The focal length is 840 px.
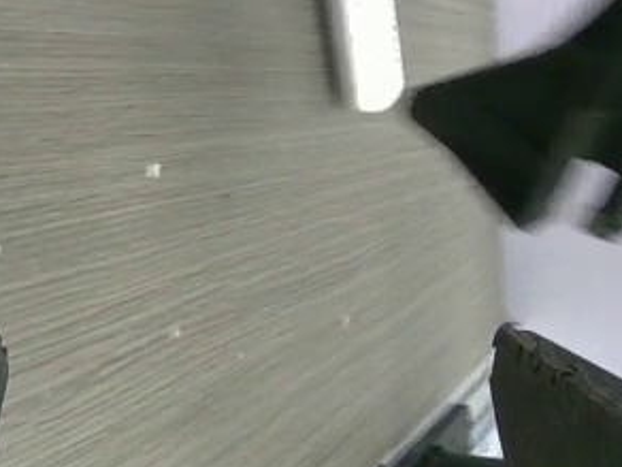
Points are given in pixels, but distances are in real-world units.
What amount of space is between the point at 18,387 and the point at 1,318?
2.2 centimetres

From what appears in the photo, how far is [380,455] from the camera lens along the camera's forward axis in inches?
19.86

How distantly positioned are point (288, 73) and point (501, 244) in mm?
428

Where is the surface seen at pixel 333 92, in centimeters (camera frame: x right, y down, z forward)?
(1.1, -7.4, 44.2)

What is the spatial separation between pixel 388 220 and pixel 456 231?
146 mm

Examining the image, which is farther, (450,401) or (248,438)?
(450,401)

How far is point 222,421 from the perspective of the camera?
1.131 feet

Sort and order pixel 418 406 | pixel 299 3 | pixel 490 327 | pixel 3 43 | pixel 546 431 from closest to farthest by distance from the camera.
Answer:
pixel 546 431 < pixel 3 43 < pixel 299 3 < pixel 418 406 < pixel 490 327

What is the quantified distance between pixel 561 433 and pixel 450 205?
519 mm

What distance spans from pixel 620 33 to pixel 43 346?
198 millimetres

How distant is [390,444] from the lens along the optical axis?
0.519 meters

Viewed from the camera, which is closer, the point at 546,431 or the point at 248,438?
the point at 546,431

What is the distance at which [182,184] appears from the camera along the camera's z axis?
0.317 metres

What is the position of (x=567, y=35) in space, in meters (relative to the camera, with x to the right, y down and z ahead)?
(0.082, -0.063, 0.272)

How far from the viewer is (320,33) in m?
0.425

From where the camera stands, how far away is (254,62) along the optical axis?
0.367 metres

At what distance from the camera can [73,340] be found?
10.37 inches

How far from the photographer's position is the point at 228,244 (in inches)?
13.68

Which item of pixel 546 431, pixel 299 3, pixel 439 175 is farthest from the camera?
pixel 439 175

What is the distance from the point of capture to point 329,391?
1.436 feet

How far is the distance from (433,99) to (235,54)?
0.088m

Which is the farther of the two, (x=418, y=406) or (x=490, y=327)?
(x=490, y=327)

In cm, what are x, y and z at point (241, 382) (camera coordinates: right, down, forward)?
(-3.0, 6.4, 35.9)
